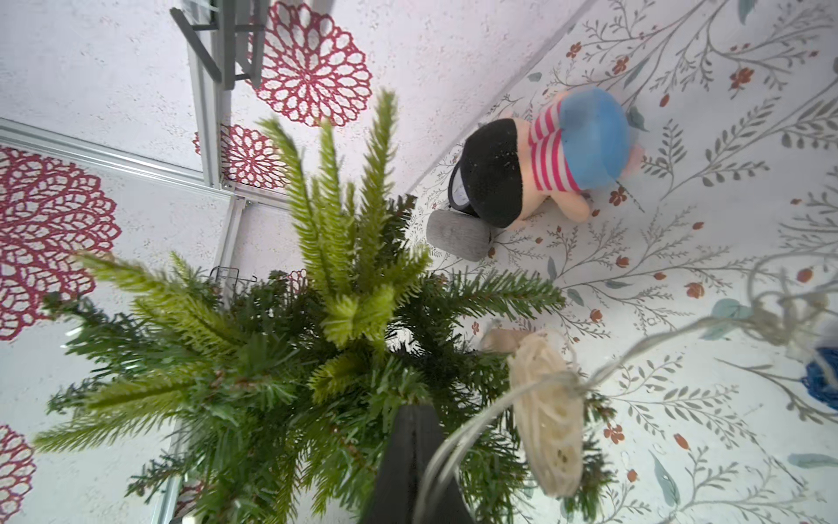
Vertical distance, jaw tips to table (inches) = 10
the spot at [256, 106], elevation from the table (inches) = 14
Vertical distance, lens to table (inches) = 12
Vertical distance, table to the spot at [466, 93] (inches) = 1
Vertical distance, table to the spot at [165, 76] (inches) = 19
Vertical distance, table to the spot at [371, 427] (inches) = 9
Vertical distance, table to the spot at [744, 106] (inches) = 0
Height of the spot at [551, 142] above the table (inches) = 3
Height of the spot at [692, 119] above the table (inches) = 0
